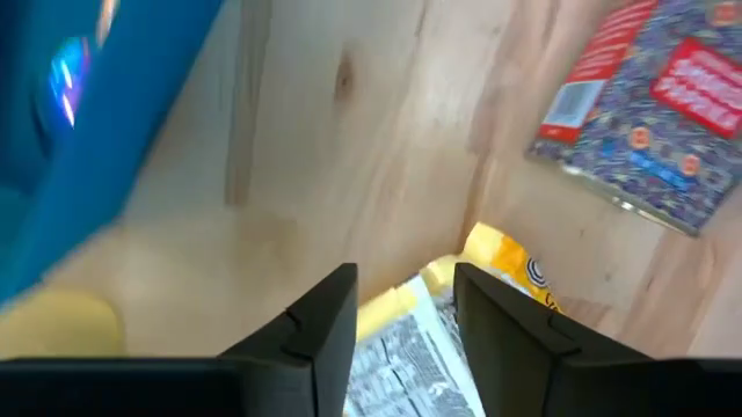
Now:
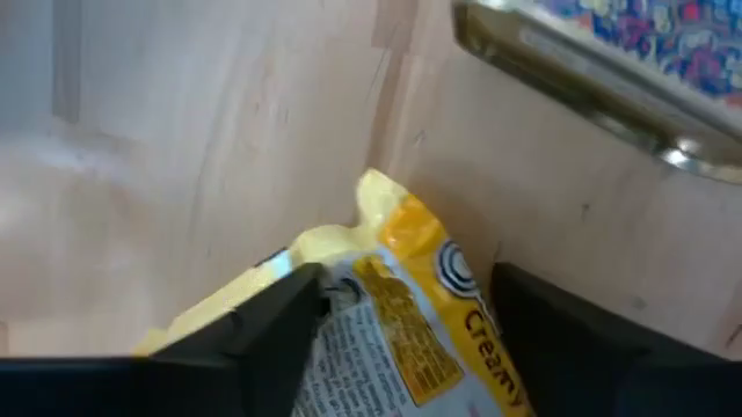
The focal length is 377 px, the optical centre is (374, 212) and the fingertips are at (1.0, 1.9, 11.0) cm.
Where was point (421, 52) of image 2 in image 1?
[496, 157]
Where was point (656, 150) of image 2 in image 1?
[616, 202]
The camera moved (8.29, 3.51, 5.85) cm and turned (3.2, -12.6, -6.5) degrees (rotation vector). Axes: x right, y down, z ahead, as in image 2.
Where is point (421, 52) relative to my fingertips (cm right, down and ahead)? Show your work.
Match in image 1: (496, 157)
Lens distortion: small
Without the rotation = (496, 157) rotated by (-3.2, 12.6, 6.5) degrees = (600, 194)
Disparity in x = 600 - 421 = 179 px
Pixels from centre = 600 - 374 = 226 px
Depth = (focal length · move right - pixels from centre · move ahead) / disparity = (377 · 8.29 - 226 · 5.85) / 179 = (3125.33 - 1322.1) / 179 = 1803.23 / 179 = 10.1 cm
Right of the camera = (x - centre x) · depth / focal length = (421 - 374) · 10.1 / 377 = 1.3 cm
Down from the camera = (y - centre y) · depth / focal length = (52 - 212) · 10.1 / 377 = -4.3 cm
Offset = (right, down, depth) - fingertips = (1.3, -4.3, 10.1) - (1.0, 1.9, 11.0) = (0.3, -6.2, -0.9) cm
Is that point where the fingertips would close? no
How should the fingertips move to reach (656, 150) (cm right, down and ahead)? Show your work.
Match in image 1: (616, 202)
Lens distortion: small
Without the rotation = (616, 202) rotated by (-3.2, 12.6, 6.5) degrees = (754, 261)
Disparity in y = 261 - 150 = 111 px
Pixels from centre = 261 - 212 = 49 px
Depth = (focal length · move down - pixels from centre · move ahead) / disparity = (377 · 3.51 - 49 · 5.85) / 111 = (1323.27 - 286.65) / 111 = 1036.62 / 111 = 9.3 cm
Right of the camera ≈ 7.1 cm
Down from the camera ≈ -1.6 cm
Offset = (right, down, depth) - fingertips = (7.1, -1.6, 9.3) - (1.0, 1.9, 11.0) = (6.1, -3.5, -1.7) cm
Is that point where the fingertips would close? no
